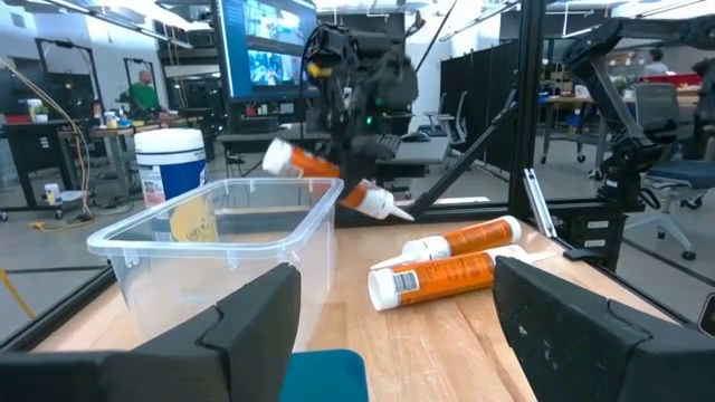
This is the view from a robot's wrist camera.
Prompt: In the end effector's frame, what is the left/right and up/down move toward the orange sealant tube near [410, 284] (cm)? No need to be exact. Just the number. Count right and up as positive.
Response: (5, -18)

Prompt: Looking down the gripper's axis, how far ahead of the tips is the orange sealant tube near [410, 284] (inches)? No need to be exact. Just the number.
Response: 11

